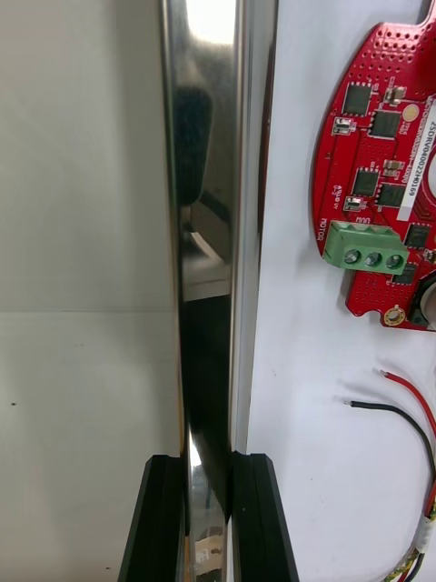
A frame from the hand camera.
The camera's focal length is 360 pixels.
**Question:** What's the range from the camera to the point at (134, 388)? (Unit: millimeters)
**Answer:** About 120 mm from the camera.

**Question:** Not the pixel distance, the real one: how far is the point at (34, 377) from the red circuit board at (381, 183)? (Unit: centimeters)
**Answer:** ~12.0 cm

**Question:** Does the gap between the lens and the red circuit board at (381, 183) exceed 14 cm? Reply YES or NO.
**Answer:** NO

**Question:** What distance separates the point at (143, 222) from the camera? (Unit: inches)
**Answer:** 3.8 in or so.

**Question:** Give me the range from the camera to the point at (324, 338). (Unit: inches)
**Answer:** About 4.7 in.

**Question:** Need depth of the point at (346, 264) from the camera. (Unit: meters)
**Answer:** The point at (346, 264) sits about 0.103 m away.

